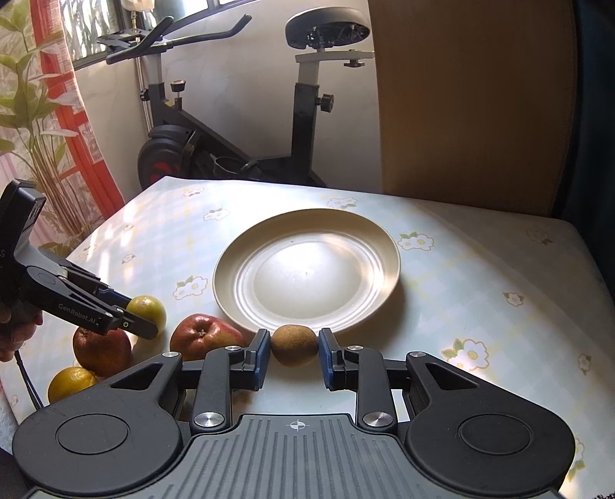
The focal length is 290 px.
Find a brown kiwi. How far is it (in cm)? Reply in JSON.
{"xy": [295, 344], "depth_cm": 12.8}
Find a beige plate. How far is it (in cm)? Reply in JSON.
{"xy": [308, 269], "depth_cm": 31.8}
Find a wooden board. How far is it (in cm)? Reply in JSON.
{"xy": [473, 104], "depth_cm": 29.2}
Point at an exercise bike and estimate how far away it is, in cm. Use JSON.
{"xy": [214, 136], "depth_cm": 87.4}
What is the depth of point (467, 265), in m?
0.285
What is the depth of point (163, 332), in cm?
28.5
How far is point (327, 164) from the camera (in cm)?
108.7
